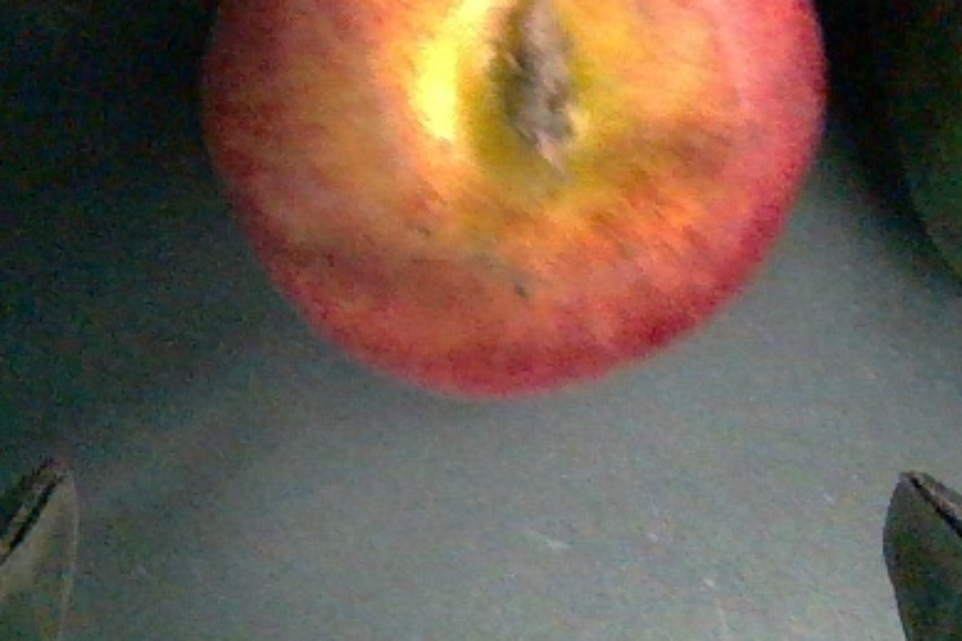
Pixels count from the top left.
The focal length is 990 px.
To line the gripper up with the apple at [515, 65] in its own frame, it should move 0.3 cm to the right and 4.0 cm up.
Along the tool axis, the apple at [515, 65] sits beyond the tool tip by 1.8 cm.
